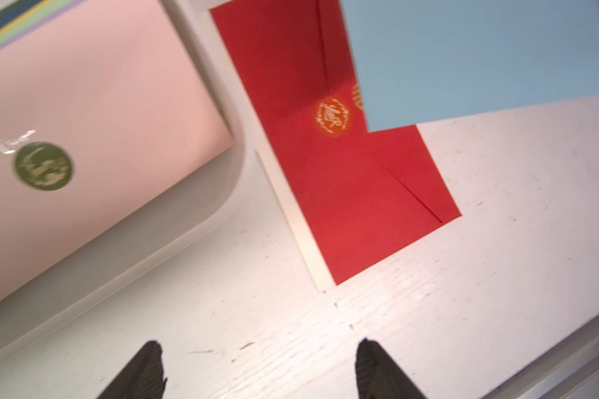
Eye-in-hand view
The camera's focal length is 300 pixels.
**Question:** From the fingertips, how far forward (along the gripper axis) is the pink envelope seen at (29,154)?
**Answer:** 94 millimetres ahead.

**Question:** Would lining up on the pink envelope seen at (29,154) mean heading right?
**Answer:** No

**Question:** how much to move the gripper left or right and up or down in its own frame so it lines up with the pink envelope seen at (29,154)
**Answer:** Shift 132 millimetres to the left and 28 millimetres up.

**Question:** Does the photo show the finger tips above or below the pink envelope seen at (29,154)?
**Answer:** The finger tips appear below the pink envelope seen at (29,154) in the photo.

